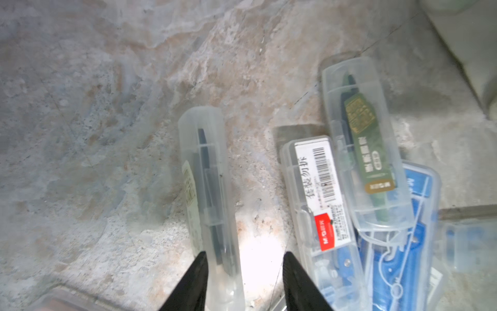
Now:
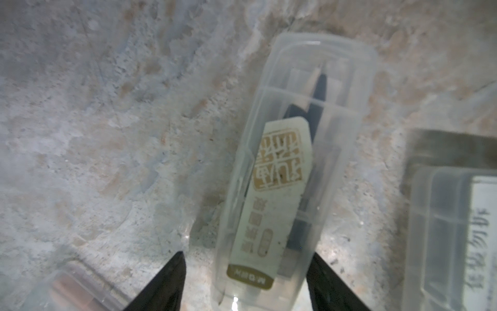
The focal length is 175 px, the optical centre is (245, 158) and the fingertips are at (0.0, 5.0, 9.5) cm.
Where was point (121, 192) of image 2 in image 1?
[97, 213]
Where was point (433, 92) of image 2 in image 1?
[276, 107]
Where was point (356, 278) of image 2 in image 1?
[272, 223]
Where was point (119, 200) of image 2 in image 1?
[96, 220]
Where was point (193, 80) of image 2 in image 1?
[141, 125]
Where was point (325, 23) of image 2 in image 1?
[213, 83]
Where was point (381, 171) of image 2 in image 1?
[265, 153]
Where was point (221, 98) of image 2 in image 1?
[162, 132]
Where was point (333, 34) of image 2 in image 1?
[219, 87]
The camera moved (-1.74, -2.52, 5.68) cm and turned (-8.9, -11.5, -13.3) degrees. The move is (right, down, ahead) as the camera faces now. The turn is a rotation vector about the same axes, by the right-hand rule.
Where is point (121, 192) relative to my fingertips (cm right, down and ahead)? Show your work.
Same point in image 1: (97, 213)
Lens distortion: small
Corrected for the turn = (97, 213) rotated by (8.9, 11.5, 13.3) degrees = (147, 153)
Shift in y = 153 - 192 = -39 px
Pixels from centre = 153 - 158 = -5 px
Depth = (focal length * move down - pixels from centre * move ahead) / shift = (175 * (-2.52) - (-5) * 5.68) / (-39) = (-441 - (-28.4)) / (-39) = -412.6 / (-39) = 10.6 cm
Right of the camera: about -7.5 cm
Down from the camera: about 1.9 cm
Offset = (right, down, depth) - fingertips = (-7.5, 1.9, 10.6) - (0.0, 5.0, 9.5) = (-7.5, -3.1, 1.1) cm
Between the fingers? no
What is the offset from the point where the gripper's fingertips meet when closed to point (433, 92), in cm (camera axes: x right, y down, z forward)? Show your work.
Same point in image 1: (276, 107)
Lens distortion: small
Corrected for the turn = (276, 107) rotated by (8.9, 11.5, 13.3) degrees = (333, 86)
Shift in x = 333 - 433 = -100 px
Pixels from centre = 333 - 245 = 88 px
Depth = (focal length * move right - pixels from centre * move ahead) / shift = (175 * (-1.74) - 88 * 5.68) / (-100) = (-304.5 - 499.84) / (-100) = -804.34 / (-100) = 8.0 cm
Right of the camera = (x - centre x) * depth / focal length = (433 - 245) * 8.0 / 175 = 8.6 cm
Down from the camera = (y - centre y) * depth / focal length = (92 - 158) * 8.0 / 175 = -3.0 cm
Offset = (right, down, depth) - fingertips = (8.6, -3.0, 8.0) - (0.0, 5.0, 9.5) = (8.6, -8.0, -1.5) cm
Between the fingers? no
